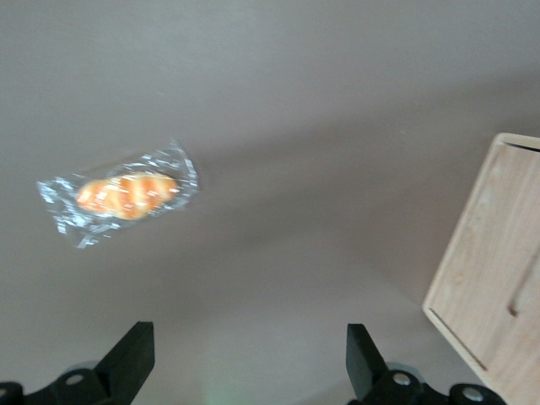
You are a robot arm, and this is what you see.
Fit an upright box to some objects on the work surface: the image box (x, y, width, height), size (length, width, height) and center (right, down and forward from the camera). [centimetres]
wrapped croissant bread: [77, 172, 102, 48]; [13.4, 5.7, 3.8]; [-19.2, -1.0, 44.5] cm

